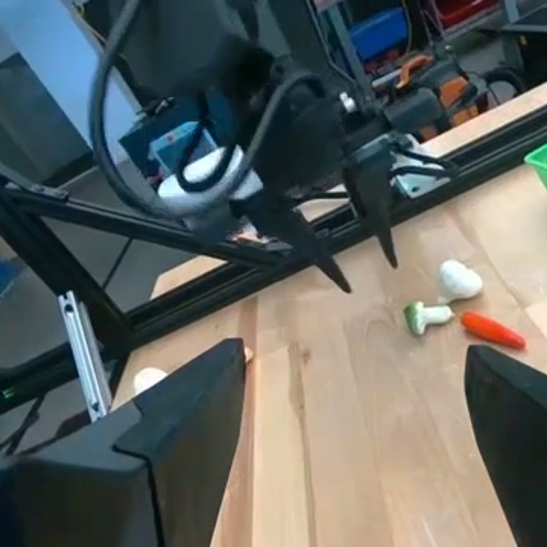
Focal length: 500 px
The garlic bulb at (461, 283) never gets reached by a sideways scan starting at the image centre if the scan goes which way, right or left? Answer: left
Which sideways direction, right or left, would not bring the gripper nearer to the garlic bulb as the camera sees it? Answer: left
